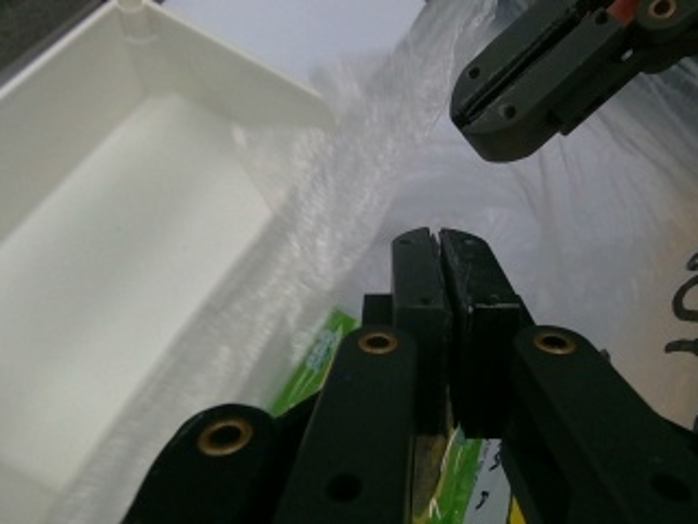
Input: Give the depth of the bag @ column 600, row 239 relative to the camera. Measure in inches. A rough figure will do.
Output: ~15 inches.
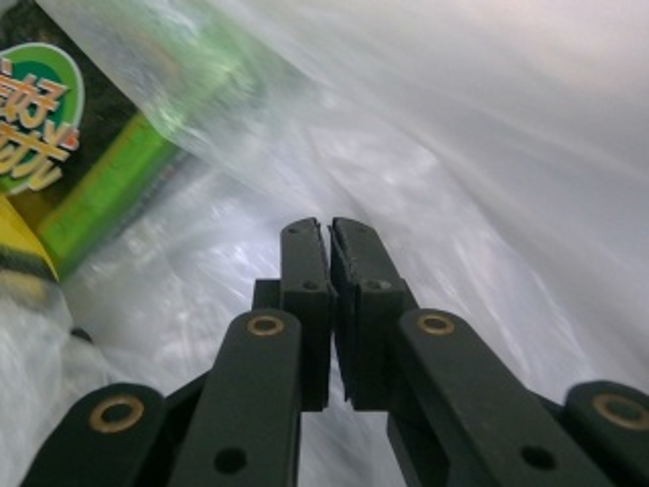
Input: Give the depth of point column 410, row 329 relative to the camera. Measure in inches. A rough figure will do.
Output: ~3 inches.
